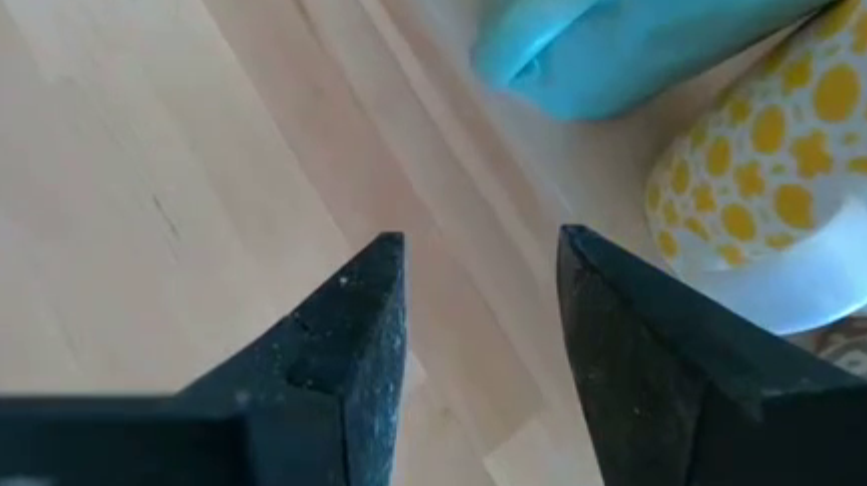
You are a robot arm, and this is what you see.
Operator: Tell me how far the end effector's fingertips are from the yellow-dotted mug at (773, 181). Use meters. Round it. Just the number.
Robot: 0.09
